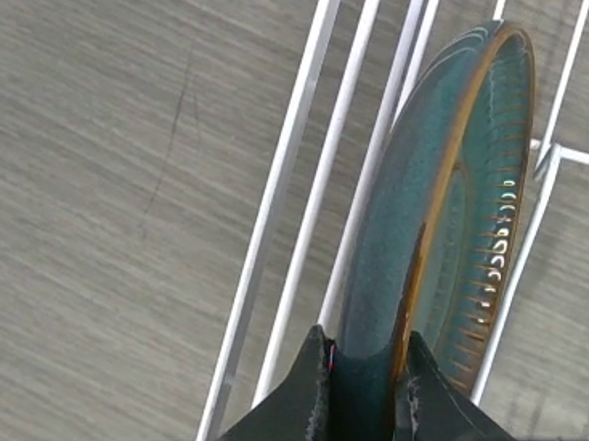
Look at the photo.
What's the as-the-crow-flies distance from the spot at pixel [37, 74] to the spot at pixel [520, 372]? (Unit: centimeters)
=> 22.1 cm
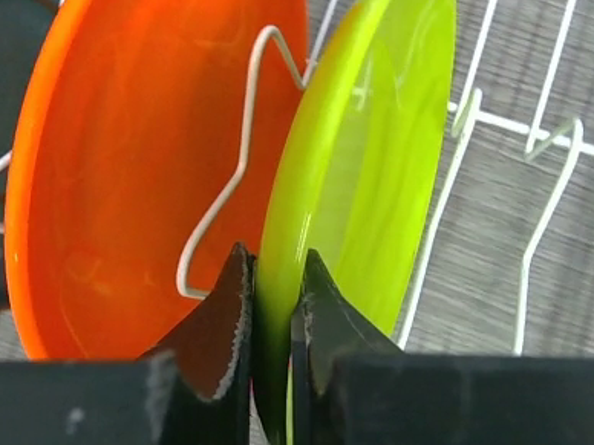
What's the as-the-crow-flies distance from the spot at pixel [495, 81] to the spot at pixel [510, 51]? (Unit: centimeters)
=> 1.5 cm
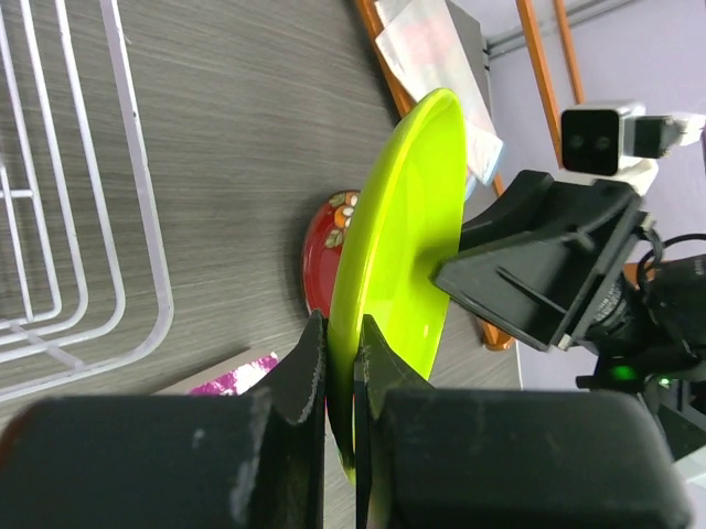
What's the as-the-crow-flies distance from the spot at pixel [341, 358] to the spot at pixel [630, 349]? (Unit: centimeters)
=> 27.5 cm
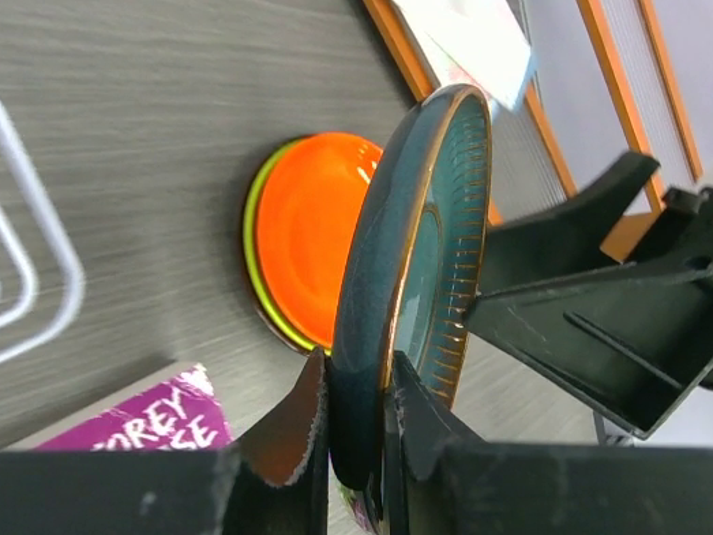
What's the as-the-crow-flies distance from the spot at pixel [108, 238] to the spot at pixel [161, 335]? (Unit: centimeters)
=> 6.0 cm
